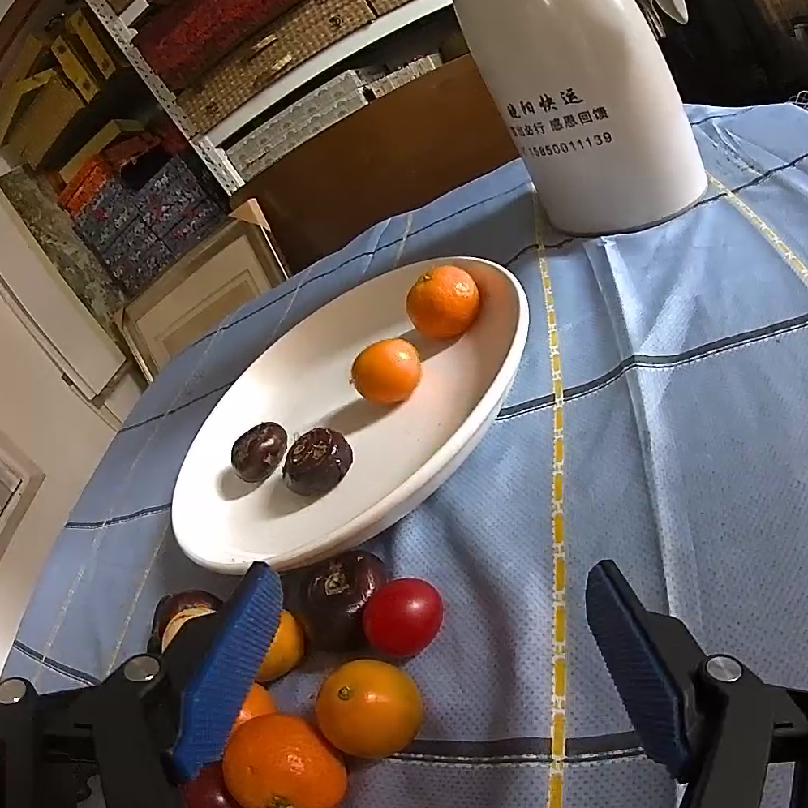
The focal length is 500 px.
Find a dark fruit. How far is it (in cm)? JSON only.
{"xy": [259, 451], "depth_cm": 29.8}
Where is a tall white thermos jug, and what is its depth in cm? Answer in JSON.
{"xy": [574, 70], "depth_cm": 24.5}
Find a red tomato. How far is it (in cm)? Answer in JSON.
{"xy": [402, 616], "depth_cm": 17.4}
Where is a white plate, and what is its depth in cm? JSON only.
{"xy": [407, 447], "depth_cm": 26.4}
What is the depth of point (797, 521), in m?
0.14
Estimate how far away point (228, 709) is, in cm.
7.8
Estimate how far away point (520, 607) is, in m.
0.17
